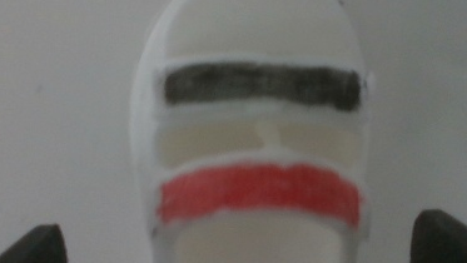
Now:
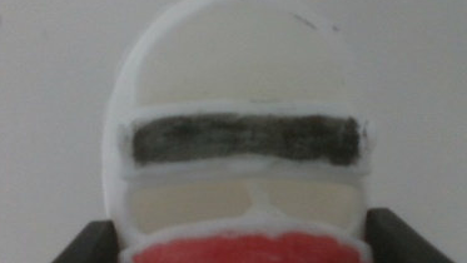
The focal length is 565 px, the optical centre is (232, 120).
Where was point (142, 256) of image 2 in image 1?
moved
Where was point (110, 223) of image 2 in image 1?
on the gripper
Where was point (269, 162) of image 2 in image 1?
moved
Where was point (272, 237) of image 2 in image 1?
moved
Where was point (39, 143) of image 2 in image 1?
[47, 217]
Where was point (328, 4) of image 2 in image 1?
[391, 51]
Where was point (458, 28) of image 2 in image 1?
out of view
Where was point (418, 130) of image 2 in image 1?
out of view
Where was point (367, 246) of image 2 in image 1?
on the gripper
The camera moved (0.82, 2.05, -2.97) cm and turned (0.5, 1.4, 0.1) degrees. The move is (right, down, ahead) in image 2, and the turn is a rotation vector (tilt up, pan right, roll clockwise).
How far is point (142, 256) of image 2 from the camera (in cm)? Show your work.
Same point in image 1: it moved, so can't triangulate
Depth ≈ 9.7 cm
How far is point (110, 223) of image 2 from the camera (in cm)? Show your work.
Same point in image 1: it moves with the camera, so can't triangulate
Depth ≈ 11.4 cm
